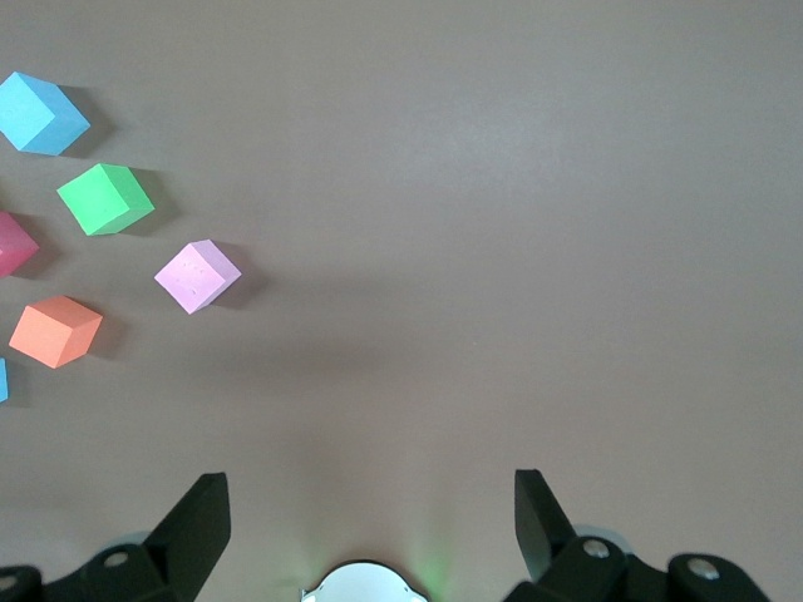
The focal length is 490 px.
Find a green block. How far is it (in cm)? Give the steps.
Pixel: (107, 200)
Edge pixels: (77, 217), (136, 180)
Size in pixels = √((136 − 77)² + (217 − 180)²) = 70 px
Real size ≈ 7.9 cm
Distance from the camera = focal length × real size ÷ size in pixels = 490 × 7.9 ÷ 70 = 55.3 cm
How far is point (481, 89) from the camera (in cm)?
57.7
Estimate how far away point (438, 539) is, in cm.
70.5
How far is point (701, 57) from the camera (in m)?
0.57
